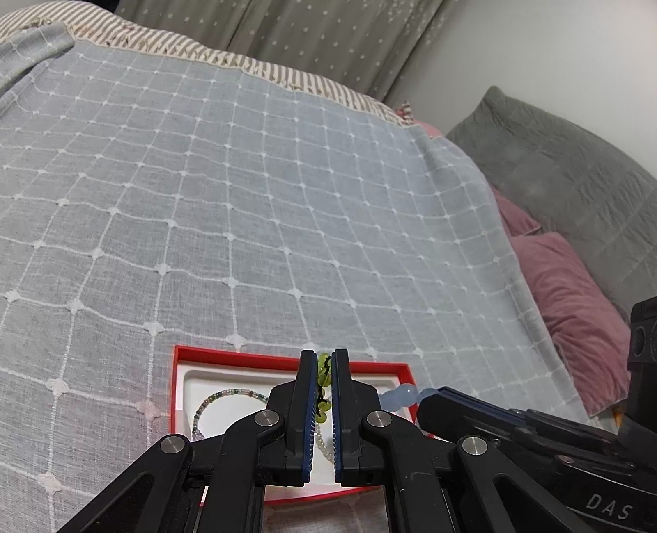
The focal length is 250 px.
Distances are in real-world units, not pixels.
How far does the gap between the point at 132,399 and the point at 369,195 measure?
0.564 m

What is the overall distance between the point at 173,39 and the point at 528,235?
1.216 metres

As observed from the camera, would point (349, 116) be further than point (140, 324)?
Yes

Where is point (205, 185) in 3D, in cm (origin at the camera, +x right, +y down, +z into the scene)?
(-17.6, -12.8, 39.2)

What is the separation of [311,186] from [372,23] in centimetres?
190.4

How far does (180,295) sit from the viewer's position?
0.807 feet

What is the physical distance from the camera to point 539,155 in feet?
3.142

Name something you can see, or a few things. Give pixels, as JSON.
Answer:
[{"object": "green bead bracelet", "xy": [323, 383]}, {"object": "thin multicoloured bead bracelet", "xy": [230, 392]}, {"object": "pale blue bead bracelet", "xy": [400, 396]}]

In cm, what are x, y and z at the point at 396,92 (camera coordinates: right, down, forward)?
(50.5, -136.4, 190.8)

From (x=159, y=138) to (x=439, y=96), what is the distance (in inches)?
70.54

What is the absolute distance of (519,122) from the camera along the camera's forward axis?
105.9cm

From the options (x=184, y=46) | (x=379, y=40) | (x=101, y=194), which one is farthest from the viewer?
(x=379, y=40)

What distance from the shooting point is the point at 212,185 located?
403mm

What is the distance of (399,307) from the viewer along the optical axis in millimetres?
398

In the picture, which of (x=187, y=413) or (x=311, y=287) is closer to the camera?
(x=187, y=413)

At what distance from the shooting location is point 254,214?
0.400 meters

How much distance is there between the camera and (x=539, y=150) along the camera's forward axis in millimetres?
962

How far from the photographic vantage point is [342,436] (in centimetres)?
7.2
